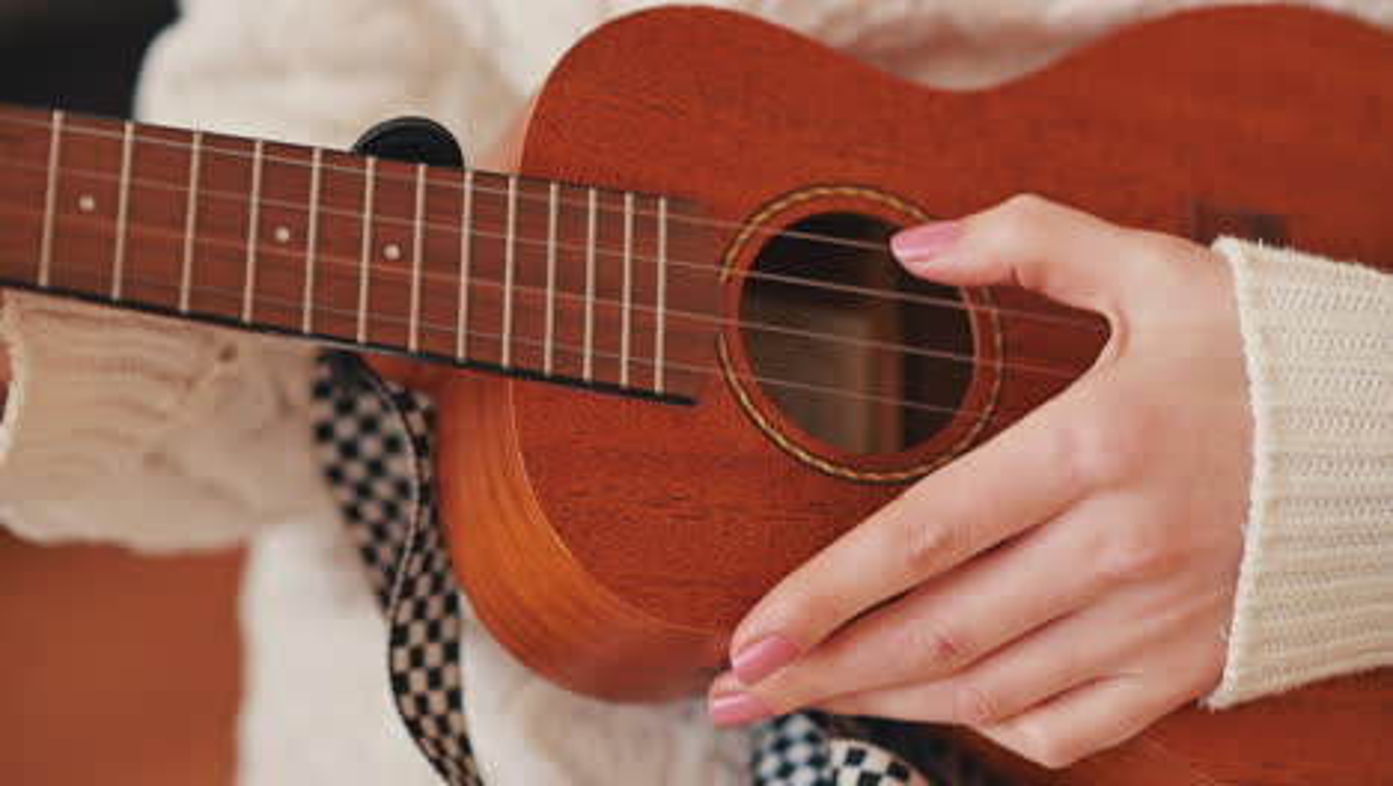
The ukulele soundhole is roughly 6.5 centimetres across.
